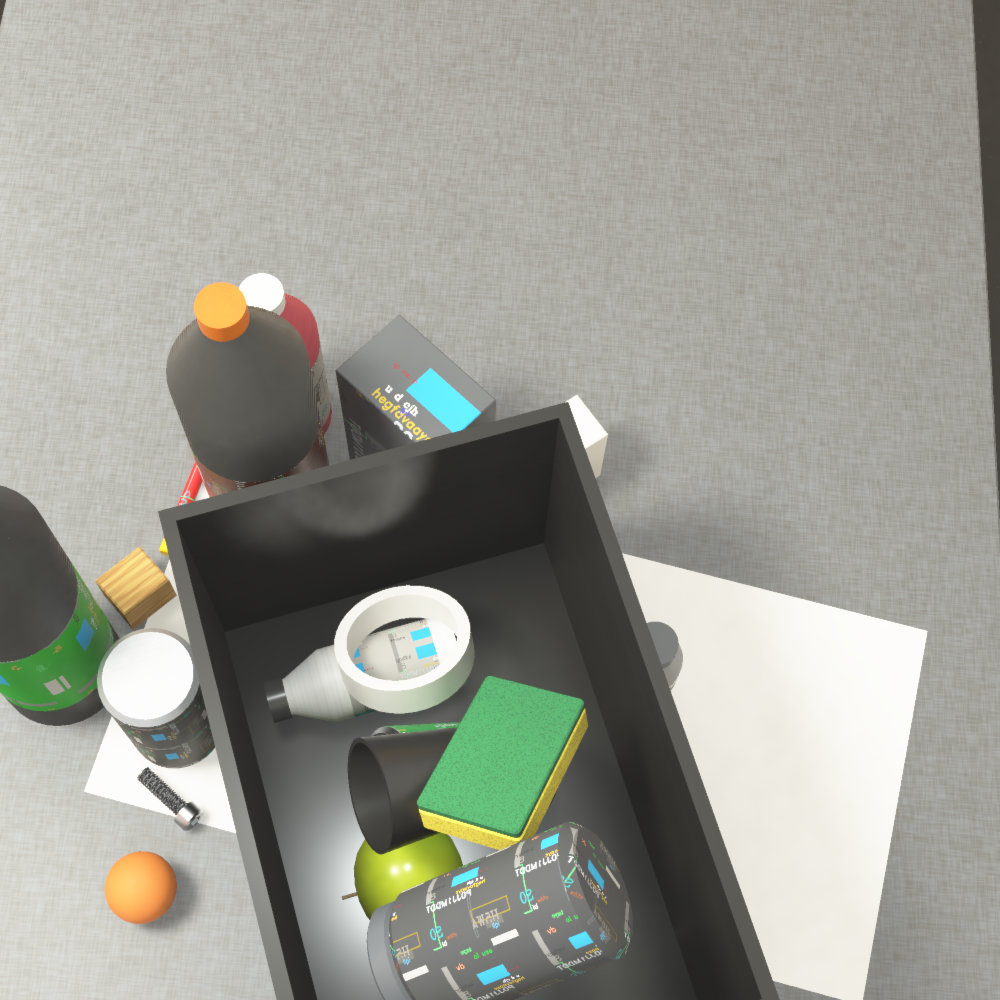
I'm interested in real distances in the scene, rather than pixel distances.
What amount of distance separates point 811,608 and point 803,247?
30.7 centimetres

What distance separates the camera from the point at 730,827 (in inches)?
45.24

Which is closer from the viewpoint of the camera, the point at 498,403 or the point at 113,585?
the point at 113,585

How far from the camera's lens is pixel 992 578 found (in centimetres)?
122.4

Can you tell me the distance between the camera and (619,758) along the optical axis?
1.149 metres

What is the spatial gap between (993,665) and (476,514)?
0.396 meters

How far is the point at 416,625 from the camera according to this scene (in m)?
1.151

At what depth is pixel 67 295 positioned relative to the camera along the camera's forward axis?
51.21 inches

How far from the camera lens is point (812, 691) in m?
1.188

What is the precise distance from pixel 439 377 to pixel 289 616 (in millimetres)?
221

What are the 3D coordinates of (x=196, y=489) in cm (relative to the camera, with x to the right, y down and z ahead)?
(-22.6, -0.8, 123.0)

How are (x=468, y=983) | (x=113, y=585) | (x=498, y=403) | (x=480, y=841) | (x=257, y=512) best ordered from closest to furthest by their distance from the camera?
1. (x=468, y=983)
2. (x=480, y=841)
3. (x=257, y=512)
4. (x=113, y=585)
5. (x=498, y=403)

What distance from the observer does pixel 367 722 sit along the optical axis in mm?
1170

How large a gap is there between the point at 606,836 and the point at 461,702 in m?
0.139

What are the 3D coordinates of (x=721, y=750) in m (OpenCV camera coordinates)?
(0.157, 0.177, 1.170)

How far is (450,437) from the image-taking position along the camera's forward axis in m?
1.017

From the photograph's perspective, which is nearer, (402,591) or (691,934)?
(691,934)
